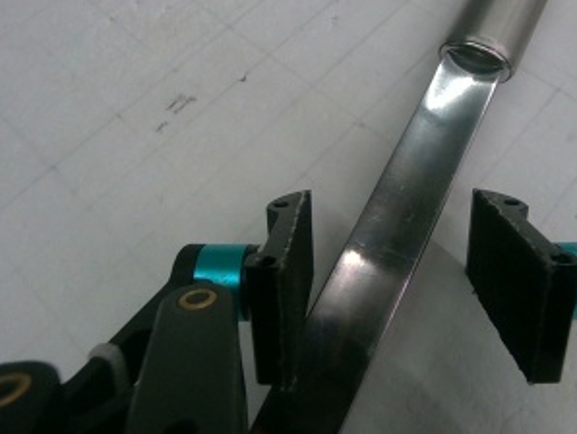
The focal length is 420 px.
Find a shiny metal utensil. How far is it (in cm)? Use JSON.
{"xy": [304, 411], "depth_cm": 8.0}
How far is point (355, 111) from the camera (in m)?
0.127
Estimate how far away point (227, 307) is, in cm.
6.2
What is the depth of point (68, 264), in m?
0.113
